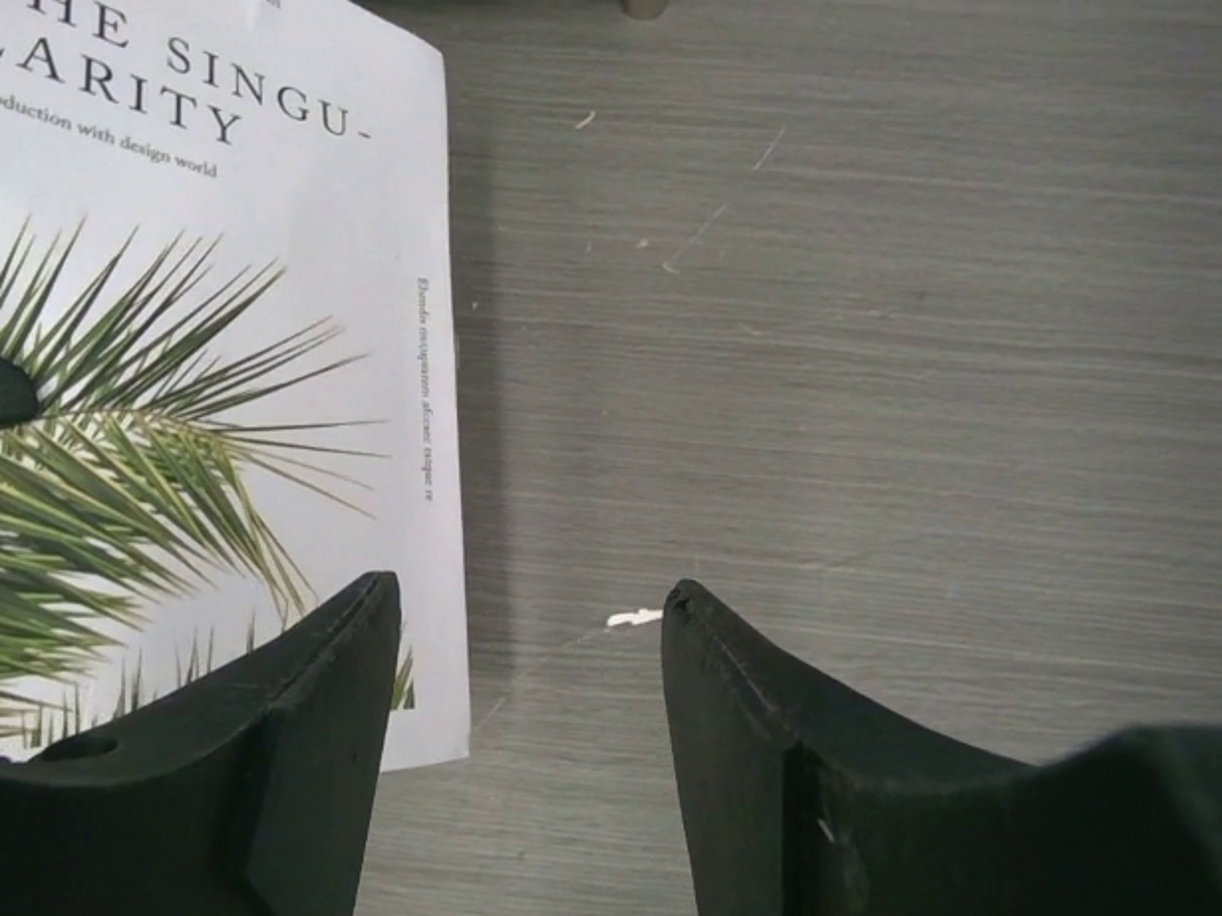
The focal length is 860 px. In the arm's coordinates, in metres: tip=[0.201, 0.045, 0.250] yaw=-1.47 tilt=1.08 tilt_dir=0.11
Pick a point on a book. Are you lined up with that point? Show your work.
Book: pixel (152, 203)
Where the gripper would land if lowered straight down: (545, 637)
Error right in the image ≈ -0.111 m
Error up in the image ≈ 0.119 m
Image right, in the arm's axes = (cos(yaw), sin(yaw)) = (cos(-1.47), sin(-1.47)) = (0.101, -0.995)
Image up, in the arm's axes = (-sin(yaw), cos(yaw)) = (0.995, 0.101)
Move = error right × image right + error up × image up = -0.111 × (0.101, -0.995) + 0.119 × (0.995, 0.101) = (0.107, 0.122) m
New position = tip + move = (0.201, 0.045) + (0.107, 0.122) = (0.308, 0.167) m
Distance to move = √(0.107² + 0.122²) = 0.162 m
Lined up (within 0.02 m)? 0.162 ≥ 0.02, so no
